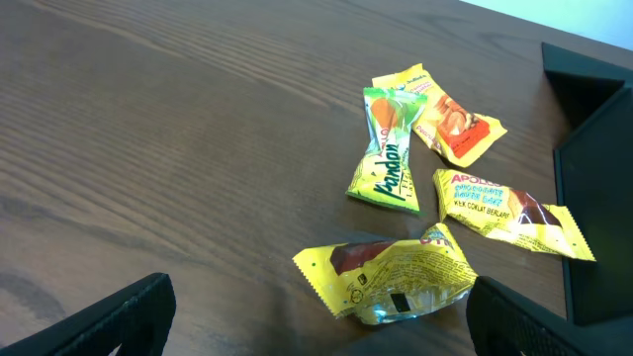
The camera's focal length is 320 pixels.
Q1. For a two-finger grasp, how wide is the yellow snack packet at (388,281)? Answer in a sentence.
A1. The yellow snack packet at (388,281) is roughly 4.6 cm across.

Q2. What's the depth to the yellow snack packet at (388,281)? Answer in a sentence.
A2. In this image, the depth of the yellow snack packet at (388,281) is roughly 18.1 cm.

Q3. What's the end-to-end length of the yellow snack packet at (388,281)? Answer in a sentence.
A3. The estimated length of the yellow snack packet at (388,281) is 9.2 cm.

